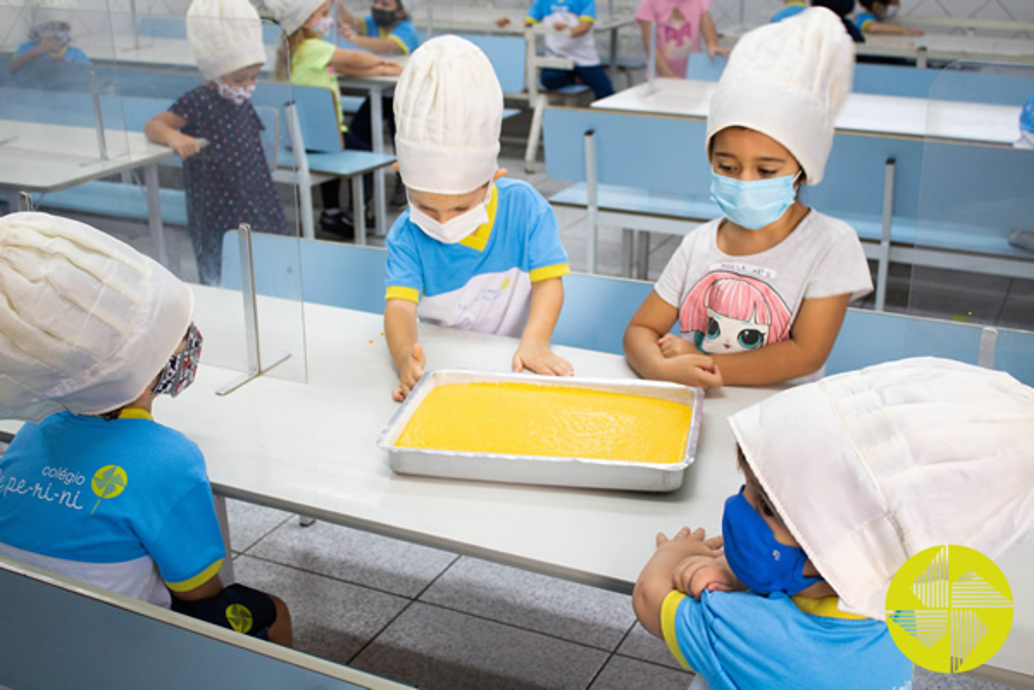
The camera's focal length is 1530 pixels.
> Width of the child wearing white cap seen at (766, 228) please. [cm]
25.5 cm
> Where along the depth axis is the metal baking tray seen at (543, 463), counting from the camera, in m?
1.989 m
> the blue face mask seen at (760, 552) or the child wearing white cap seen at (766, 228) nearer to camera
the blue face mask
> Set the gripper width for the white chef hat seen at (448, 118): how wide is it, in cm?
16.6 cm
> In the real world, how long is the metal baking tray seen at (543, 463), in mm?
415 mm
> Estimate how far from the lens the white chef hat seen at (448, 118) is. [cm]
236.2 cm
